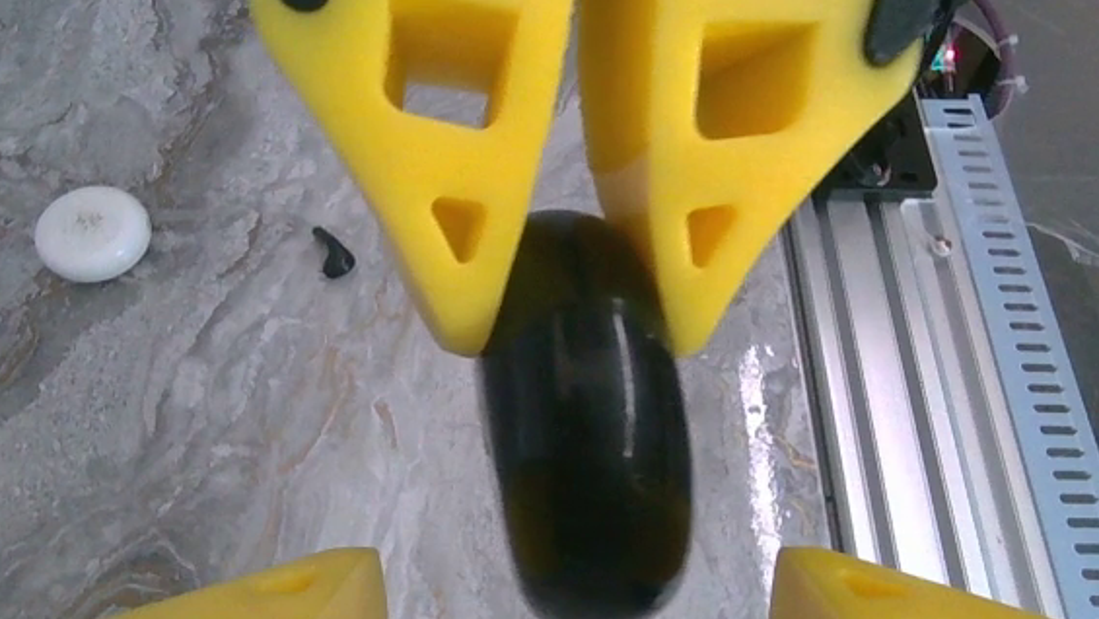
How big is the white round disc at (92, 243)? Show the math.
Actual span: about 4.8 cm
Edges: (92, 185), (92, 283)
Span in the image = 283 - 185 = 98 px
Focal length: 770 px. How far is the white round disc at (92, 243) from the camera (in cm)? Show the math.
Depth = focal length * actual span / span in the image = 770 * 4.8 / 98 = 37.7 cm
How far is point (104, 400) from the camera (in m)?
0.34
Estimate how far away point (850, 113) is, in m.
0.07
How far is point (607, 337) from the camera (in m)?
0.07
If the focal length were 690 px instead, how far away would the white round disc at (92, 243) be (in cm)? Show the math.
Depth = focal length * actual span / span in the image = 690 * 4.8 / 98 = 33.8 cm
